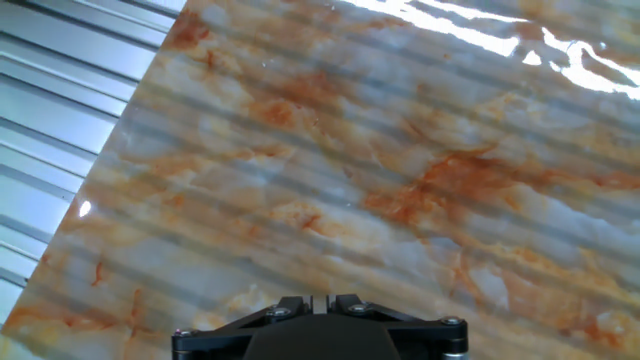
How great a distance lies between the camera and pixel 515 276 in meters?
0.377

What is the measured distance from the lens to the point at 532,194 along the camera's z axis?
396 millimetres

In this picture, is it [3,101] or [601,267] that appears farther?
[3,101]

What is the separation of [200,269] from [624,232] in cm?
36.2

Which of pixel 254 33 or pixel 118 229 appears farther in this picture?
pixel 254 33

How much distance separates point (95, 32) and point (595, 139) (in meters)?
0.484

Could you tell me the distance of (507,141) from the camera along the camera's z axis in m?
0.409

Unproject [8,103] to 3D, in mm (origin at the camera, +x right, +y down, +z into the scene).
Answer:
(-300, -79, 429)

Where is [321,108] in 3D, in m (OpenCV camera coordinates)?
(-0.002, -0.073, 0.421)

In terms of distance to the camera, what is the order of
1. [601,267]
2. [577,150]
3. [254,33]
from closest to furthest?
[601,267], [577,150], [254,33]

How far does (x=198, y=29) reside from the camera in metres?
0.445

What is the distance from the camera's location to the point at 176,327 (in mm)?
370

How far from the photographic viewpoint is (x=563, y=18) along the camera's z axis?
44.1cm

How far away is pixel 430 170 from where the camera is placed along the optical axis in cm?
40.3

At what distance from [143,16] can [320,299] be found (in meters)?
0.326

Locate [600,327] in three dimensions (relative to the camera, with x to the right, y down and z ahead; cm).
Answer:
(22.4, 11.4, 36.6)

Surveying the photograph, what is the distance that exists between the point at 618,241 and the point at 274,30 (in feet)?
1.192

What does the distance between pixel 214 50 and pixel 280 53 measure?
6.4 centimetres

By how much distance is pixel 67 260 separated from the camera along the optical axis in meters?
0.387

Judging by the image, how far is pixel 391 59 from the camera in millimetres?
433

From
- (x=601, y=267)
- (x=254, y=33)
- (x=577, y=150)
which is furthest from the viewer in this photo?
(x=254, y=33)

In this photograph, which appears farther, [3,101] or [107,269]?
[3,101]

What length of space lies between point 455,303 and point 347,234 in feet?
0.344
